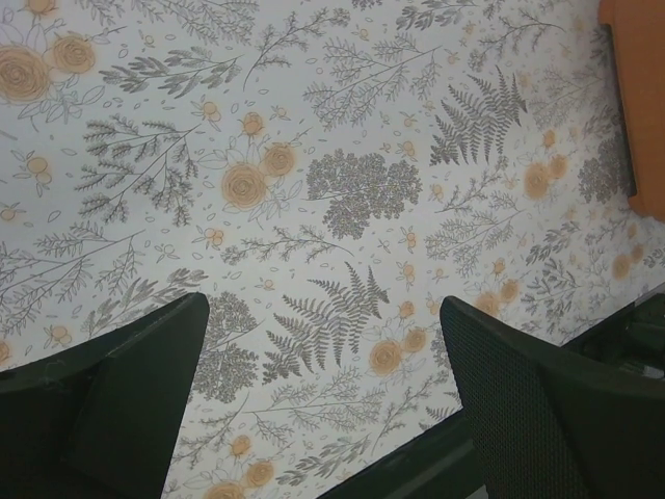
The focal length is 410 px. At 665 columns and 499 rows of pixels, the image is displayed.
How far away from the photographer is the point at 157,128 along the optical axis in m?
0.333

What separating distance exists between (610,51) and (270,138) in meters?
0.483

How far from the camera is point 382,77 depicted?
0.407m

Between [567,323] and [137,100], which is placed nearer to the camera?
[137,100]

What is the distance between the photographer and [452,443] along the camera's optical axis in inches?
19.78

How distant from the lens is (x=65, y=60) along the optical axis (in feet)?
0.995

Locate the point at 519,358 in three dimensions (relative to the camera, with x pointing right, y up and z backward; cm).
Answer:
(4.2, -2.3, -8.8)

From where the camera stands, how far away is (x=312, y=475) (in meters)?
0.430

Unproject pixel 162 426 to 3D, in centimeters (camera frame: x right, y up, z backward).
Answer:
(-4.5, -4.8, -11.1)

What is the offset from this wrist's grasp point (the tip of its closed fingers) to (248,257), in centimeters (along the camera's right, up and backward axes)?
(-6.8, 1.4, -22.6)

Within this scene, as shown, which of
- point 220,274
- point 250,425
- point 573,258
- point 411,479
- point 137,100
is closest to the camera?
point 137,100

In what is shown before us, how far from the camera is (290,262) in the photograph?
1.286 ft

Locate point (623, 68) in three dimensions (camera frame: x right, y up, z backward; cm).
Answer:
(37.9, 23.4, -50.9)

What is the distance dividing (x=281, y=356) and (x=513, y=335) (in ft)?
1.060

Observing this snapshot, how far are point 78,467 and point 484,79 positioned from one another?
1.651 feet

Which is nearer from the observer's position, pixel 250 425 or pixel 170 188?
pixel 170 188

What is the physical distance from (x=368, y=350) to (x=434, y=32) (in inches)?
13.53

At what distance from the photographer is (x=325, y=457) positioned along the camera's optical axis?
43.4 centimetres

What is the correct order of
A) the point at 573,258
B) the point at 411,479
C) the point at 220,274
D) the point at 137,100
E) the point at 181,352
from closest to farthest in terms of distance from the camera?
the point at 181,352, the point at 137,100, the point at 220,274, the point at 411,479, the point at 573,258

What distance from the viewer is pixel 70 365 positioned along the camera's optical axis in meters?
0.080

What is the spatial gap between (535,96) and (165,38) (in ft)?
1.372

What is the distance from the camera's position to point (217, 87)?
0.348 m

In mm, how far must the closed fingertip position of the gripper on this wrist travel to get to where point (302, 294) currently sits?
253

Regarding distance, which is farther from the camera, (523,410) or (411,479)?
(411,479)

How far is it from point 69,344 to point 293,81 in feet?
0.970

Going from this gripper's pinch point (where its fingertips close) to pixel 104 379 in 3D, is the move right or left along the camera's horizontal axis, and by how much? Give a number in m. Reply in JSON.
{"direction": "left", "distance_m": 0.043}

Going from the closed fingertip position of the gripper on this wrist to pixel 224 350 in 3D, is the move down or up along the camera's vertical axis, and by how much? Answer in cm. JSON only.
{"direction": "down", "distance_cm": 7.2}
